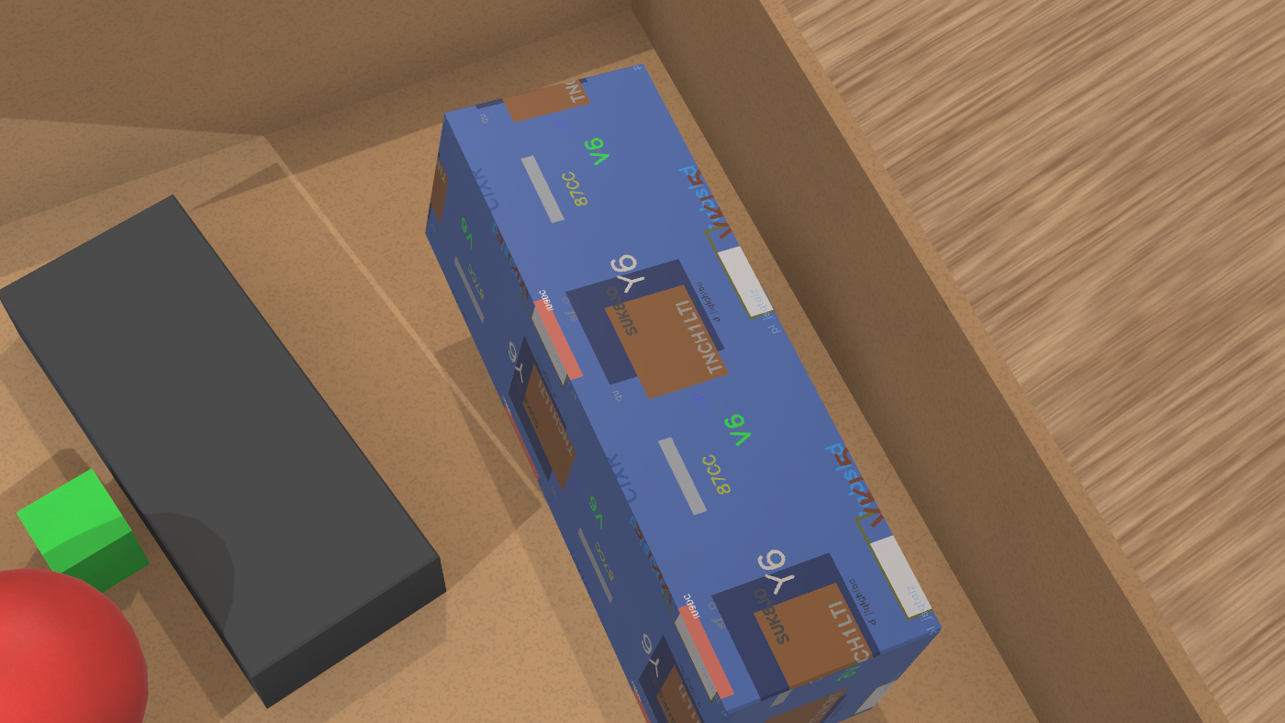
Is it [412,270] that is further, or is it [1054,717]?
[412,270]

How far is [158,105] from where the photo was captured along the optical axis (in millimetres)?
704

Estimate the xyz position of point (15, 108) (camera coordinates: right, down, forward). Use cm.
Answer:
(-22.4, -9.0, 67.3)

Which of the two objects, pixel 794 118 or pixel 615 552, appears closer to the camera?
pixel 615 552

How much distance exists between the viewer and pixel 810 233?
2.201ft

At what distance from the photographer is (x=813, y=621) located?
54.0 centimetres

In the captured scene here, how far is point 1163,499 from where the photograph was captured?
678mm

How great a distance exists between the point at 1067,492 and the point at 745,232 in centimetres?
21.7

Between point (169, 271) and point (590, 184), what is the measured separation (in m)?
0.17

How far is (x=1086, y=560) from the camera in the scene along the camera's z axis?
54.7cm

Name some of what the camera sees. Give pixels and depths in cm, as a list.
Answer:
- block (83, 533): 63.0 cm

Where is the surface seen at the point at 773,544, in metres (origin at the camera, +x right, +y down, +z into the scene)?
(0.038, 0.053, 0.550)

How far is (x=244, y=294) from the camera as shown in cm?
67.2

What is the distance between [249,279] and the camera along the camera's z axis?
28.06 inches

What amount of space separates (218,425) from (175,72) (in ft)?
0.46

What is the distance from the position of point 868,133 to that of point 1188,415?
167mm

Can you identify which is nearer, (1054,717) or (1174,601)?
(1054,717)

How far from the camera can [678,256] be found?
0.59 m
